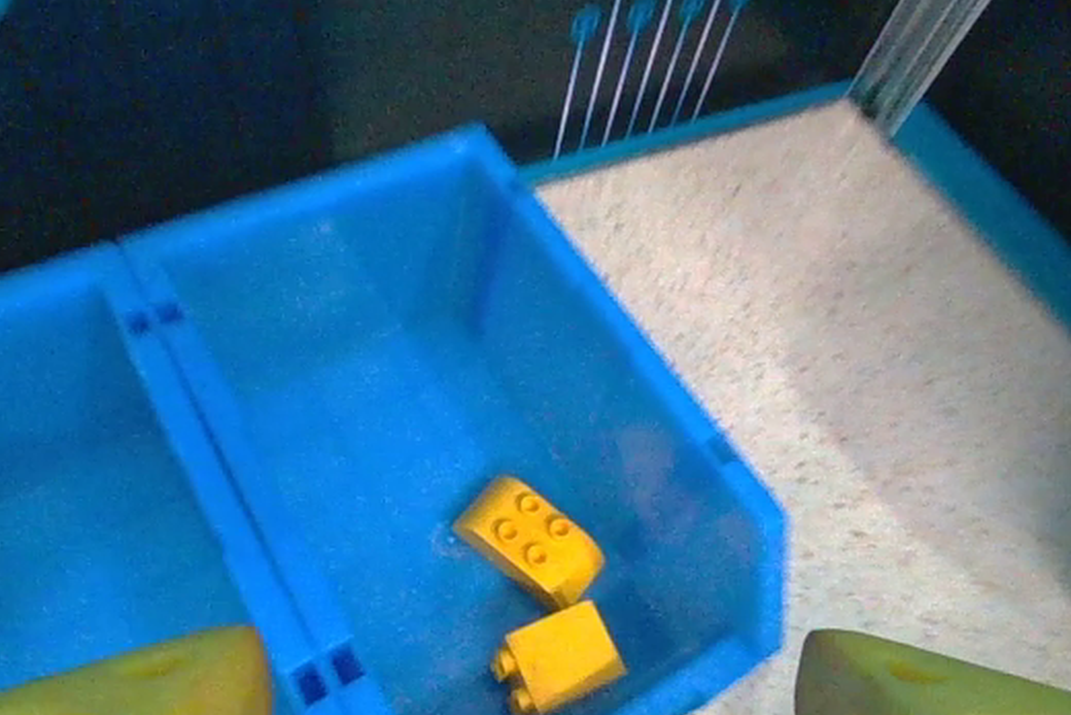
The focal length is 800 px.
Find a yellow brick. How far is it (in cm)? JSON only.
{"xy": [511, 524], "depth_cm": 34.3}
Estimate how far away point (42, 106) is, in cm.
32.7
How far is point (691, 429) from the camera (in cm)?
28.0
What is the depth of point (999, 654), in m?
0.372
